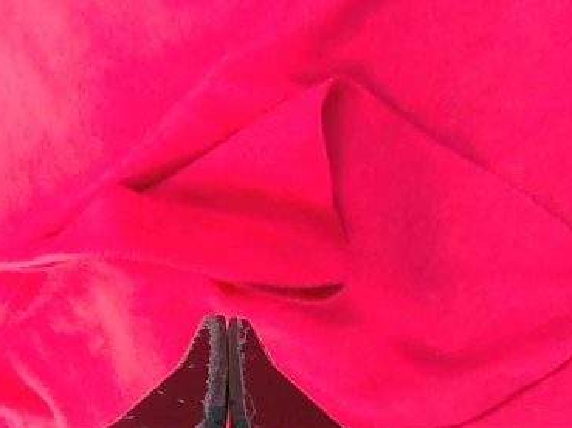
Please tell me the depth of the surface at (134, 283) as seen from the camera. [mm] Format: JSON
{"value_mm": 188}
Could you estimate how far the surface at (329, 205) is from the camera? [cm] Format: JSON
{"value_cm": 17.9}
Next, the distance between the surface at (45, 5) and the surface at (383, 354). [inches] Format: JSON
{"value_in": 6.0}
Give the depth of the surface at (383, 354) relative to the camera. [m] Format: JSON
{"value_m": 0.179}
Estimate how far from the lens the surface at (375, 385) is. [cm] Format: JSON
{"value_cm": 17.9}
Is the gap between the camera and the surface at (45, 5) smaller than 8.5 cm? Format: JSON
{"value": false}
